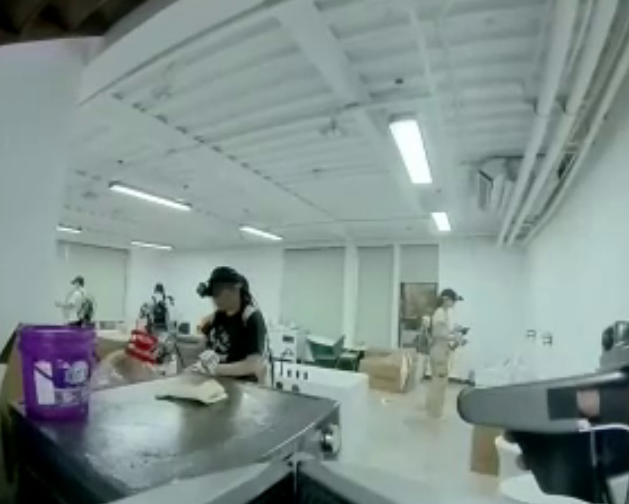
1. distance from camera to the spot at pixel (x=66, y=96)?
I'd say 1.48 metres.
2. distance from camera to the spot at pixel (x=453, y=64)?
I'd say 2.06 metres.
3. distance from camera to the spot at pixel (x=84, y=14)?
I'd say 1.28 metres.
